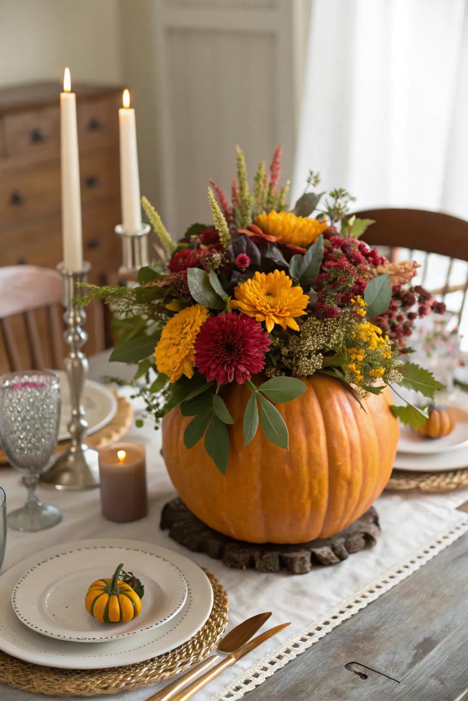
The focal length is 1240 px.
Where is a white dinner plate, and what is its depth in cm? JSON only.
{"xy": [71, 583], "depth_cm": 132.2}
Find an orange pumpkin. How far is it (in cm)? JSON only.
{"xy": [295, 475], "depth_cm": 134.0}
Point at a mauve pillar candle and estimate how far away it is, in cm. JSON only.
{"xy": [123, 482], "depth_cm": 146.3}
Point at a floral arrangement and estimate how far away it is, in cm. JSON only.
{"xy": [267, 312], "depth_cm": 130.0}
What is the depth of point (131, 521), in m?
1.48
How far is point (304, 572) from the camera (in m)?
1.38
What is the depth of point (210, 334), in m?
1.29
